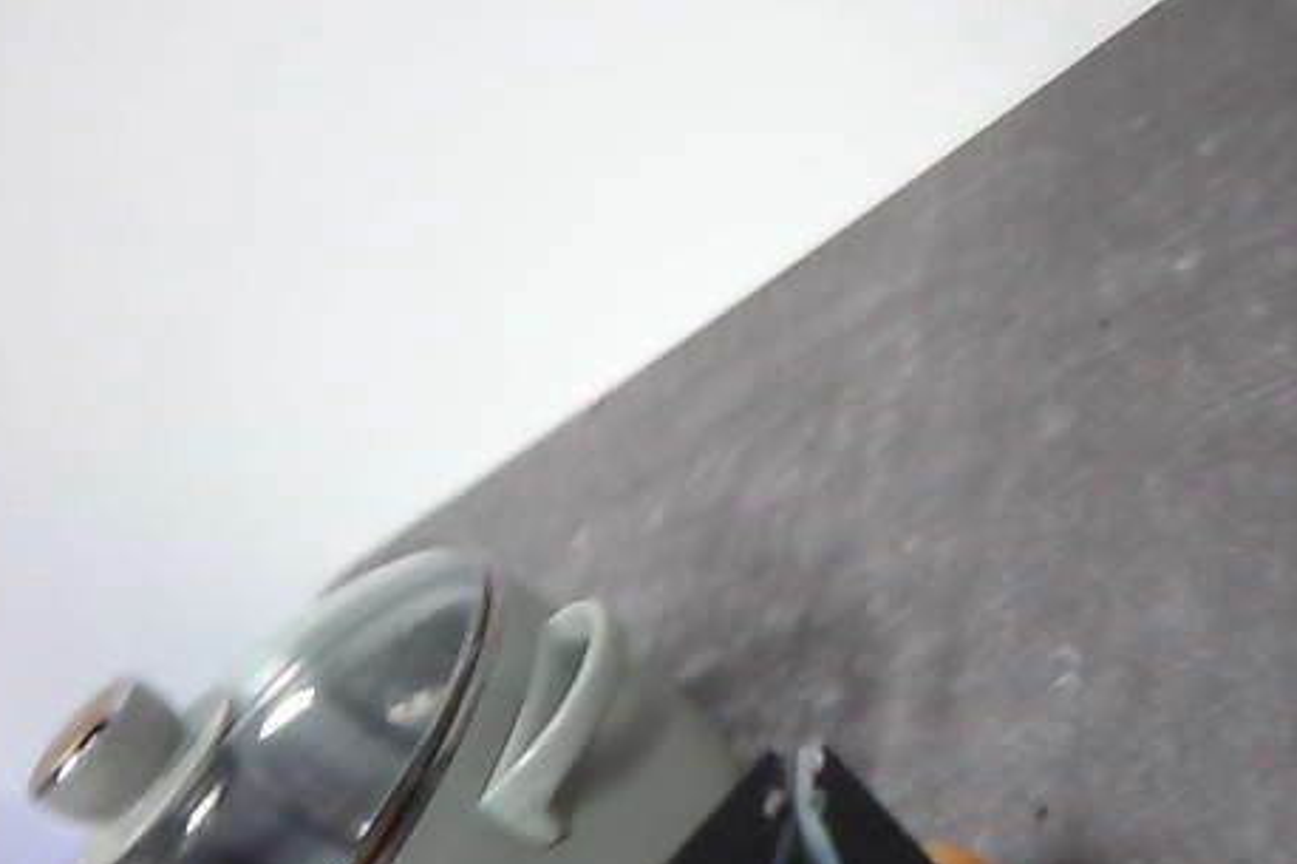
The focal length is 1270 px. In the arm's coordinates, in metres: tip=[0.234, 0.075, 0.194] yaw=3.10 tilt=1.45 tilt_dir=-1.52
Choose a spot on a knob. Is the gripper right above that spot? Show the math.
Knob: at (117, 740)
Spot straight below the gripper: below the image
Error right in the image ≈ -0.249 m
Error up in the image ≈ 0.194 m
Image right, in the arm's axes = (cos(yaw), sin(yaw)) = (cos(3.10), sin(3.10)) = (-0.999, 0.042)
Image up, in the arm's axes = (-sin(yaw), cos(yaw)) = (-0.042, -0.999)
Move = error right * image right + error up * image up = -0.249 * (-0.999, 0.042) + 0.194 * (-0.042, -0.999) = (0.241, -0.204) m
Goal = tip + move = (0.234, 0.075) + (0.241, -0.204) = (0.475, -0.129) m
Distance to move = sqrt(0.241^2 + (-0.204)^2) = 0.316 m
Lined up (within 0.02 m)? 0.316 >= 0.02, so no
